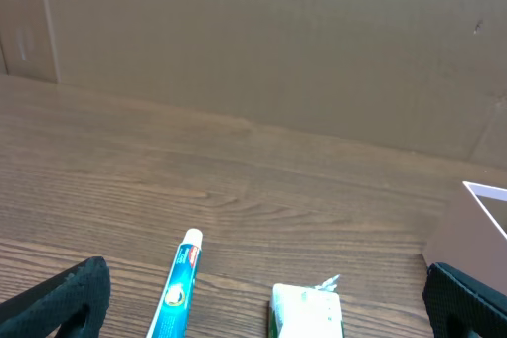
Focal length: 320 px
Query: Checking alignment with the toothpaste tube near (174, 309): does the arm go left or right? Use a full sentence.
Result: Compared with the jaws, the toothpaste tube near (174, 309) is off to the left.
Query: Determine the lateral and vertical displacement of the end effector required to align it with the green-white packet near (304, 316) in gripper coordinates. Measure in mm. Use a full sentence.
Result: In gripper coordinates, pointing the fingers straight at the green-white packet near (304, 316) calls for a shift of 28 mm right and 143 mm down.
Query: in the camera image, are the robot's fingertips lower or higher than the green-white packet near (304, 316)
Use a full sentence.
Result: The robot's fingertips are higher in the camera image.
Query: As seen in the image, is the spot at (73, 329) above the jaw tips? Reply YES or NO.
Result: NO.
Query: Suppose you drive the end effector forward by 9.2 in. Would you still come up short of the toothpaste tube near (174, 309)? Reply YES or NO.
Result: NO
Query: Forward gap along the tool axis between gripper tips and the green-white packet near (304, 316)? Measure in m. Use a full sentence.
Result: The forward offset of the green-white packet near (304, 316) from the gripper's fingertips along the gripper's pointing direction is 0.097 m.
